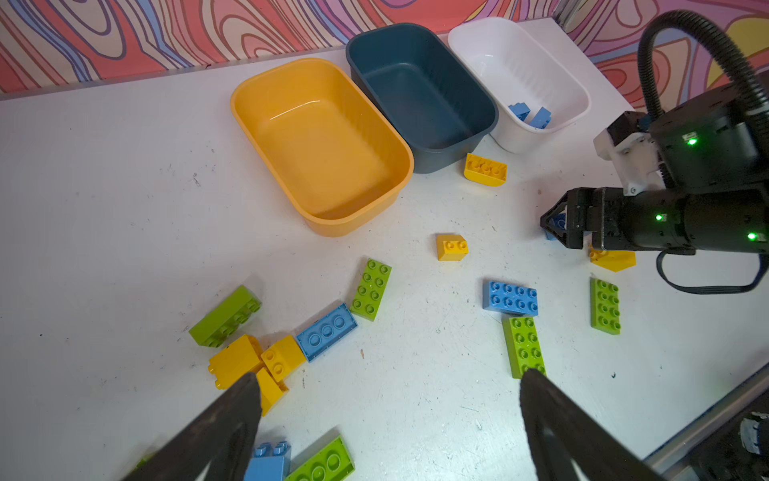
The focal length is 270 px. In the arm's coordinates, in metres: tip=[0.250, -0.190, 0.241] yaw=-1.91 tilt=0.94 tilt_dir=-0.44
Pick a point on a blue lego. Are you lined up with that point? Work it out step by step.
Blue lego: at (335, 324)
Where the gripper would land if lowered straight down: (357, 384)
Error right in the picture ≈ -0.028 m
Error up in the picture ≈ 0.058 m
Picture right, in the arm's axes = (cos(yaw), sin(yaw)) = (cos(-1.91), sin(-1.91)) = (-0.333, -0.943)
Picture up, in the arm's axes = (-sin(yaw), cos(yaw)) = (0.943, -0.333)
Move = error right × picture right + error up × picture up = -0.028 × (-0.333, -0.943) + 0.058 × (0.943, -0.333) = (0.064, 0.007) m
Goal = tip + move = (0.250, -0.190) + (0.064, 0.007) = (0.314, -0.183) m
Distance to move = √(0.064² + 0.007²) = 0.064 m
Lined up (within 0.02 m)? 0.064 ≥ 0.02, so no
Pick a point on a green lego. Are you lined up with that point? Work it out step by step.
Green lego: at (604, 293)
Where the gripper would land if lowered straight down: (357, 384)
Error right in the picture ≈ 0.329 m
Error up in the picture ≈ 0.098 m
Picture right, in the arm's axes = (cos(yaw), sin(yaw)) = (cos(-1.91), sin(-1.91)) = (-0.333, -0.943)
Picture up, in the arm's axes = (-sin(yaw), cos(yaw)) = (0.943, -0.333)
Move = error right × picture right + error up × picture up = 0.329 × (-0.333, -0.943) + 0.098 × (0.943, -0.333) = (-0.017, -0.343) m
Goal = tip + move = (0.250, -0.190) + (-0.017, -0.343) = (0.233, -0.533) m
Distance to move = √((-0.017)² + (-0.343)²) = 0.343 m
Lined up (within 0.02 m)? 0.343 ≥ 0.02, so no
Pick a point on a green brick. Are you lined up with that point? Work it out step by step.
Green brick: at (220, 323)
Where the gripper would land if lowered straight down: (357, 384)
Error right in the picture ≈ -0.145 m
Error up in the picture ≈ 0.056 m
Picture right, in the arm's axes = (cos(yaw), sin(yaw)) = (cos(-1.91), sin(-1.91)) = (-0.333, -0.943)
Picture up, in the arm's axes = (-sin(yaw), cos(yaw)) = (0.943, -0.333)
Move = error right × picture right + error up × picture up = -0.145 × (-0.333, -0.943) + 0.056 × (0.943, -0.333) = (0.101, 0.118) m
Goal = tip + move = (0.250, -0.190) + (0.101, 0.118) = (0.351, -0.072) m
Distance to move = √(0.101² + 0.118²) = 0.155 m
Lined up (within 0.02 m)? 0.155 ≥ 0.02, so no
